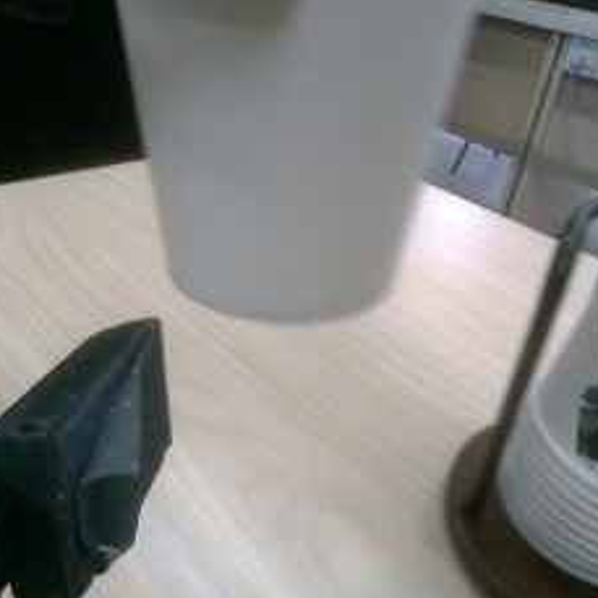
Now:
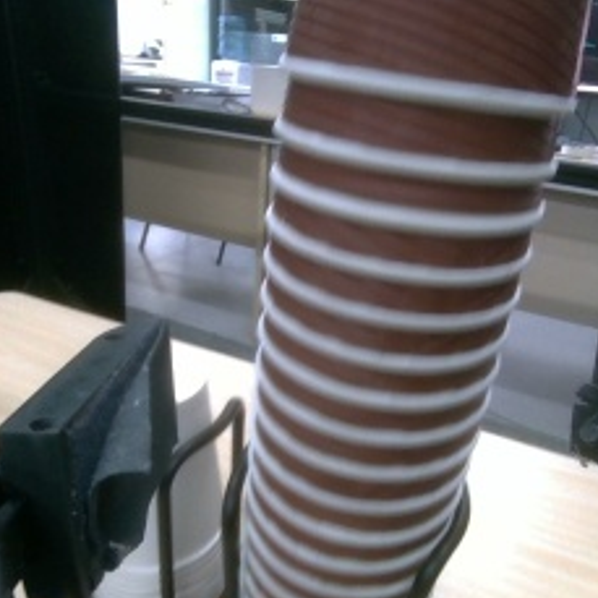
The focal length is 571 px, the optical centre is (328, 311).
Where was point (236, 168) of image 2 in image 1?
[513, 61]
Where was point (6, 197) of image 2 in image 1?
hidden
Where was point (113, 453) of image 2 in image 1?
on the gripper
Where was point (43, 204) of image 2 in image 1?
hidden
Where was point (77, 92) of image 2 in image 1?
out of view
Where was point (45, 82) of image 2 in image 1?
out of view
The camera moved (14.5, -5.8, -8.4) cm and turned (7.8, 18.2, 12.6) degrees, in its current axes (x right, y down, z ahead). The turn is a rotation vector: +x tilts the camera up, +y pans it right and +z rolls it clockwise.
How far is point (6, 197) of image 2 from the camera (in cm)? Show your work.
Match in image 1: hidden, so can't triangulate
Estimated depth ≈ 148.6 cm
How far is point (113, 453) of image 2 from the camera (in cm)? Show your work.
Match in image 1: it moves with the camera, so can't triangulate
Estimated depth ≈ 7.2 cm
